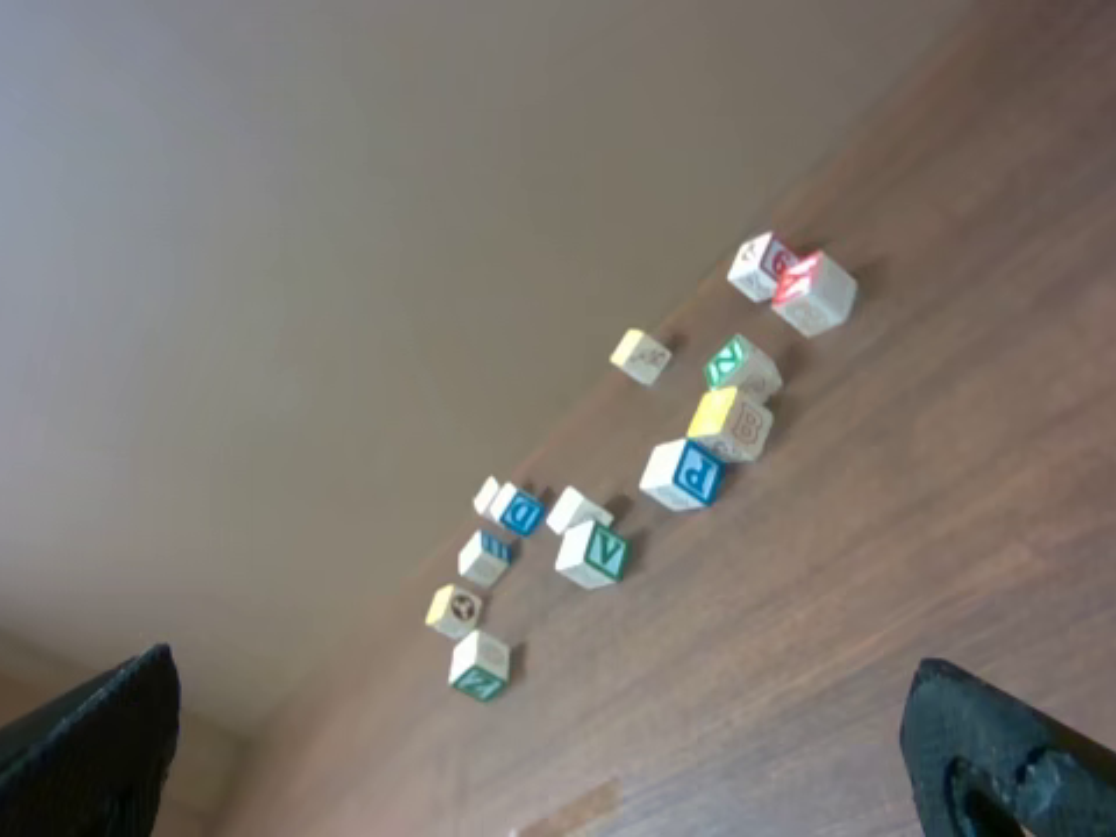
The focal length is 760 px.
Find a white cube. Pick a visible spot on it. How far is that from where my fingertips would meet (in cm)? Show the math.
Where the fingertips would meet: pixel (539, 693), depth ≈ 9.5 cm
White cube: pixel (819, 289), depth ≈ 41.1 cm
Forward = object depth - fingertip depth = 41.1 - 9.5 = 31.6 cm
Right of the fingertips ≈ 15.2 cm
Down from the fingertips ≈ -10.4 cm
Distance = sqrt(forward^2 + right^2 + down^2) = sqrt(31.6^2 + 15.2^2 + (-10.4)^2) = 36.6 cm
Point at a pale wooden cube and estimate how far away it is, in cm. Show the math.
Location: (484, 654)
Edge pixels: (467, 694), (495, 638)
Apparent size = sqrt((495 - 467)^2 + (694 - 638)^2) = 63 px
True size ≈ 4.1 cm
Distance from the camera = focal length * true size / apparent size = 760 * 4.1 / 63 = 49.5 cm
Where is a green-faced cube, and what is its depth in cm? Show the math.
Location: (591, 549)
Edge pixels: (563, 538), (621, 572)
Apparent size = sqrt((621 - 563)^2 + (572 - 538)^2) = 67 px
True size ≈ 4.2 cm
Distance from the camera = focal length * true size / apparent size = 760 * 4.2 / 67 = 47.6 cm
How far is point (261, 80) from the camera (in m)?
0.548
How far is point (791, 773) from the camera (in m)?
0.283
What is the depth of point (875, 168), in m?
0.478
